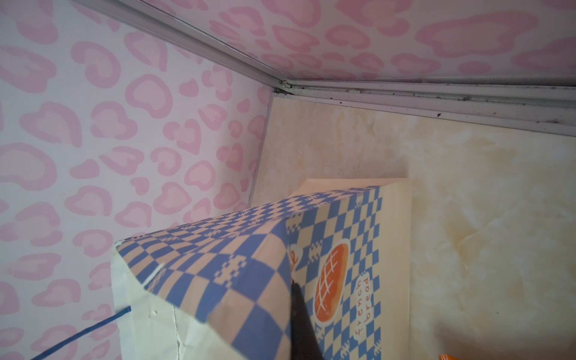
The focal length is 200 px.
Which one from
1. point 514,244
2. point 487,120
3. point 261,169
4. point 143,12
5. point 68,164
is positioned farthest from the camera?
point 261,169

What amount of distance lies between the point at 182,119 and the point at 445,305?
1.683 feet

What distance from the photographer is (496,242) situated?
0.216 m

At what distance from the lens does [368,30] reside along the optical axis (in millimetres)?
237

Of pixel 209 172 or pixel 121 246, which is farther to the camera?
pixel 209 172

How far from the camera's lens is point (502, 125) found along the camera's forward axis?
0.220 meters

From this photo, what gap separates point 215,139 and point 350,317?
1.398ft

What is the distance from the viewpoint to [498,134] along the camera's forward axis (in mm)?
216

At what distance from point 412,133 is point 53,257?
0.623 meters

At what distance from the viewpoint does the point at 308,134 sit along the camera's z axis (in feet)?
1.335

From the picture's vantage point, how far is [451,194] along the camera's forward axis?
24.3 centimetres

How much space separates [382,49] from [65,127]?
484mm

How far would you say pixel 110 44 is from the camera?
315mm

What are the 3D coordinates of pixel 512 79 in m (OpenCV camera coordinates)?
(0.277, -0.116, 0.245)

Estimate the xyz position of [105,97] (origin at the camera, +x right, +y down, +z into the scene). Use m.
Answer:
(-0.298, -0.130, 0.331)

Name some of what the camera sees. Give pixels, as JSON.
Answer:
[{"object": "paper bag", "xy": [249, 250]}]

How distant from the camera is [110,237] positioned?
402mm
